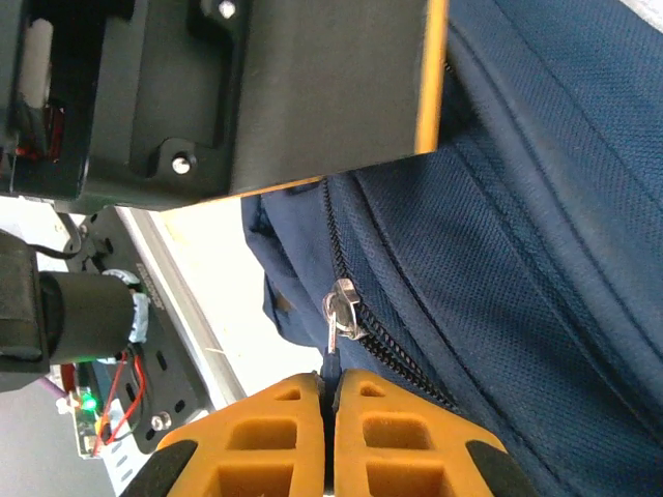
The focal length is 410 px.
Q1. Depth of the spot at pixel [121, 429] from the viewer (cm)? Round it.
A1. It's about 30 cm away.

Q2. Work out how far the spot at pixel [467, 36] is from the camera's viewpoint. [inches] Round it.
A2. Estimated at 5 in.

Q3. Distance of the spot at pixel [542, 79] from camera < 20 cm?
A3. yes

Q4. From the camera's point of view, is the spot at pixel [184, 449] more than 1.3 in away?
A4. yes

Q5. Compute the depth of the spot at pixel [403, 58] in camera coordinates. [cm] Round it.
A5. Its depth is about 7 cm.

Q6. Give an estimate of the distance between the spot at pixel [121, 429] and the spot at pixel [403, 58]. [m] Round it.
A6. It comes to 0.34 m.

